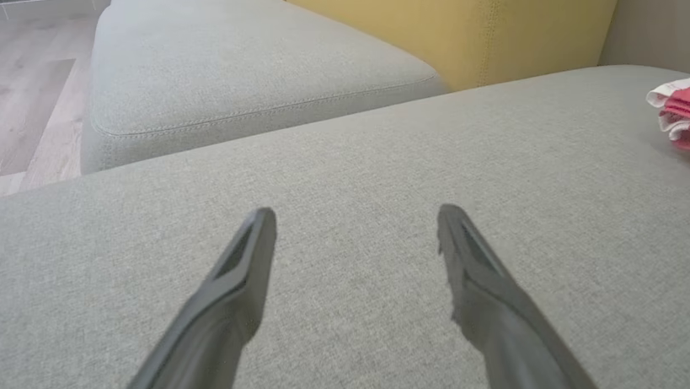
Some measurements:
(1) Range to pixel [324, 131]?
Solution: 39.5cm
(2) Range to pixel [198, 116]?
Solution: 53.7cm
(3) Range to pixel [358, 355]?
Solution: 18.6cm
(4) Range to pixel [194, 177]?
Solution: 32.7cm
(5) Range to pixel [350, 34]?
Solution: 84.1cm
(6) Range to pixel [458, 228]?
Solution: 9.6cm
